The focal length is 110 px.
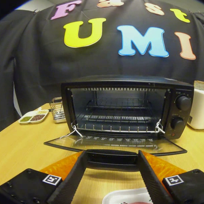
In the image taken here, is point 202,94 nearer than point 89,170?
No

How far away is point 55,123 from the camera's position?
0.422 m

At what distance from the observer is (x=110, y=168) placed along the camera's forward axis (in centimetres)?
12.7

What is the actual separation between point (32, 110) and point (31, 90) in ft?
0.612

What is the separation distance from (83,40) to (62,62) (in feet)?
0.775

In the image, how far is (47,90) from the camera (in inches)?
29.88

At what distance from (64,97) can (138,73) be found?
1.829 ft

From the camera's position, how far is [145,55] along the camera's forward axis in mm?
633

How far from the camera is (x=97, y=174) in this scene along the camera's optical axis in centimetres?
18.1

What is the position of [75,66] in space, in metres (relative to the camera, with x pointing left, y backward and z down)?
(0.186, -0.697, -0.282)

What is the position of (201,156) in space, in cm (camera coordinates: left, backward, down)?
(-26.4, -16.0, 16.2)

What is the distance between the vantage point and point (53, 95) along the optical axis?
2.510 ft

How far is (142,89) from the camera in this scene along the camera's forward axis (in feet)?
0.743

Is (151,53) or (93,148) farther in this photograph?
(151,53)

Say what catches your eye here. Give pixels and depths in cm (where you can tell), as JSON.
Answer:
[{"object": "door handle", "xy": [112, 158], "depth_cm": 13.2}, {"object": "wooden table", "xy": [13, 153]}, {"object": "white plate", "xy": [112, 203]}]

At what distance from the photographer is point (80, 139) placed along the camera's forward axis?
0.306 metres

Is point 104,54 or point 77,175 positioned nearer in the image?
point 77,175

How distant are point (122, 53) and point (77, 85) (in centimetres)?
53.8
